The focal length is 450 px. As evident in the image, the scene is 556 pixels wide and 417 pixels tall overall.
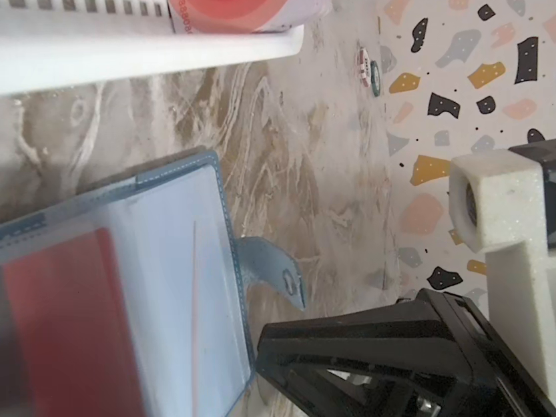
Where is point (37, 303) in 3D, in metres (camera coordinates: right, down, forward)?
(-0.058, 0.022, 0.099)

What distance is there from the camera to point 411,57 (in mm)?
710

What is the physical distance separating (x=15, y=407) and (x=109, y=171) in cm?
7.3

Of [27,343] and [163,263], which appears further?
[163,263]

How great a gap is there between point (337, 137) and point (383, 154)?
21.4 centimetres

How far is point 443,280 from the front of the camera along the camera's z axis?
717mm

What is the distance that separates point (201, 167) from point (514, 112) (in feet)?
2.00

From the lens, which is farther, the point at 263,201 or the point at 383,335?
the point at 263,201

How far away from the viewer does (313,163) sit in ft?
1.12

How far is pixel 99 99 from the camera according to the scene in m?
0.14

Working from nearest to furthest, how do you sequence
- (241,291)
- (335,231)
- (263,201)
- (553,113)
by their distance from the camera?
(241,291) < (263,201) < (335,231) < (553,113)

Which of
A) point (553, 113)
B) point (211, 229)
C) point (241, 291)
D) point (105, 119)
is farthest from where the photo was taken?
point (553, 113)

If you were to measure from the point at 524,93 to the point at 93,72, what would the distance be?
0.70 m

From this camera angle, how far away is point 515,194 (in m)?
0.17

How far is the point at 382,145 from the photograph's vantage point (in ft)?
2.00

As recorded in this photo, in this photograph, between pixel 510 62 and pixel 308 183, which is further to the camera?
pixel 510 62

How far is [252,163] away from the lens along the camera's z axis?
24.4 centimetres

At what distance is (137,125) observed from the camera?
157mm

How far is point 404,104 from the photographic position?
717 millimetres

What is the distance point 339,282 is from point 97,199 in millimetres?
279

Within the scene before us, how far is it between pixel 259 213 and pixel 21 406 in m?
0.17

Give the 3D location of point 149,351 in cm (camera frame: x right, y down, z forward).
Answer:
(-4.2, 4.4, 13.9)

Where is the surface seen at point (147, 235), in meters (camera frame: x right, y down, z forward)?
(-0.044, 0.009, 0.144)
